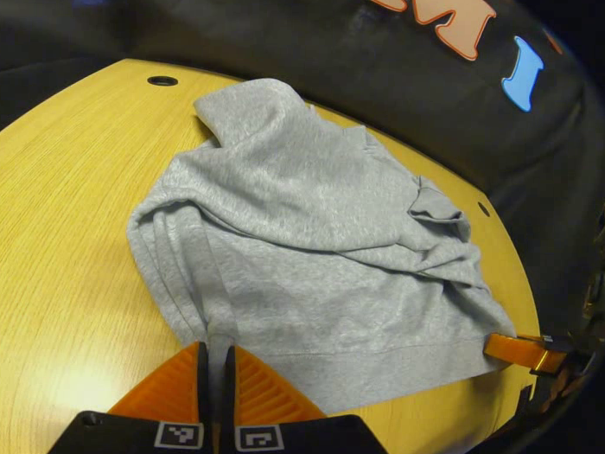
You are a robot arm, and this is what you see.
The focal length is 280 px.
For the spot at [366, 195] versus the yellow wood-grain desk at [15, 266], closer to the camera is the yellow wood-grain desk at [15, 266].
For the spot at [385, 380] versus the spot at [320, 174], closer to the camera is the spot at [385, 380].
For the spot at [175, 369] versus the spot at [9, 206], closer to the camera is the spot at [175, 369].
